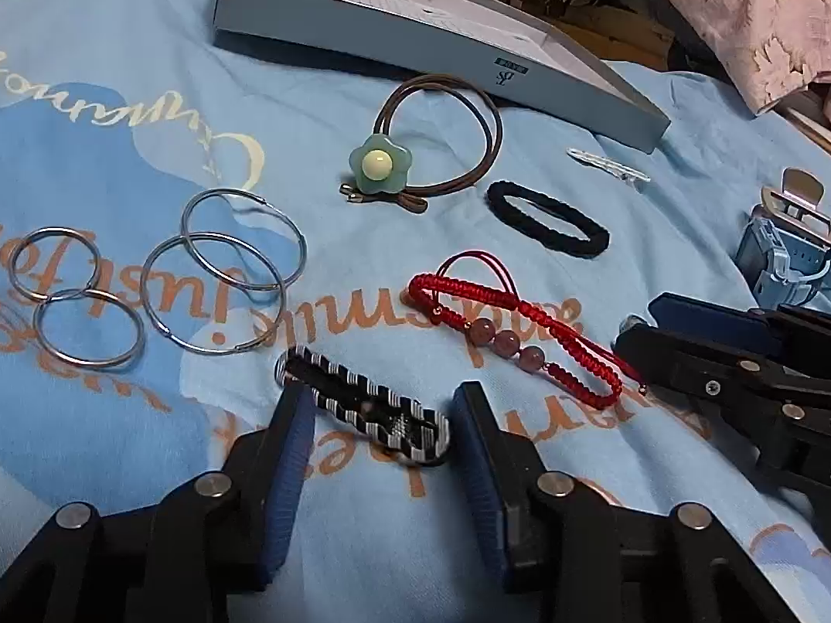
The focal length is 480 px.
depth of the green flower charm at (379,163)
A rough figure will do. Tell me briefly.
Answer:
The green flower charm at (379,163) appears at a camera distance of 7 inches.
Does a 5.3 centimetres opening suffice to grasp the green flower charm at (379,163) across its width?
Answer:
yes
